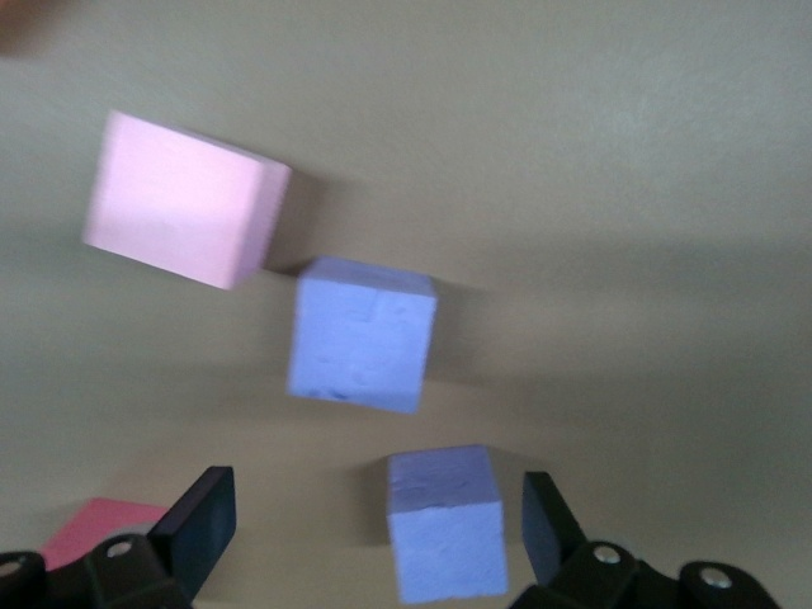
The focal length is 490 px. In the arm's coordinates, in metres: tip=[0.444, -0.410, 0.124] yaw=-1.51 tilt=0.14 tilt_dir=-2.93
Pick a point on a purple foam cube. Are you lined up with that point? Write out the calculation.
Purple foam cube: at (444, 508)
Going straight down, the gripper lands at: (385, 404)
Gap right in the image ~ 0.028 m
Gap up in the image ~ -0.059 m
Image right, in the arm's axes = (cos(yaw), sin(yaw)) = (cos(-1.51), sin(-1.51)) = (0.061, -0.998)
Image up, in the arm's axes = (-sin(yaw), cos(yaw)) = (0.998, 0.061)
Move = gap right * image right + gap up * image up = 0.028 * (0.061, -0.998) + (-0.059) * (0.998, 0.061) = (-0.057, -0.032) m
Target = tip + move = (0.444, -0.410) + (-0.057, -0.032) = (0.387, -0.442) m
Length of the move = sqrt((-0.057)**2 + (-0.032)**2) = 0.065 m
Lined up (within 0.02 m)? 0.065 >= 0.02, so no
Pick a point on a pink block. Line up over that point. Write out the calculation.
Pink block: at (187, 203)
Going straight down, the gripper lands at: (385, 404)
Gap right in the image ~ -0.082 m
Gap up in the image ~ 0.096 m
Image right, in the arm's axes = (cos(yaw), sin(yaw)) = (cos(-1.51), sin(-1.51)) = (0.061, -0.998)
Image up, in the arm's axes = (-sin(yaw), cos(yaw)) = (0.998, 0.061)
Move = gap right * image right + gap up * image up = -0.082 * (0.061, -0.998) + 0.096 * (0.998, 0.061) = (0.091, 0.088) m
Target = tip + move = (0.444, -0.410) + (0.091, 0.088) = (0.535, -0.322) m
Length of the move = sqrt(0.091**2 + 0.088**2) = 0.127 m
Lined up already (within 0.02 m)? 0.127 >= 0.02, so no
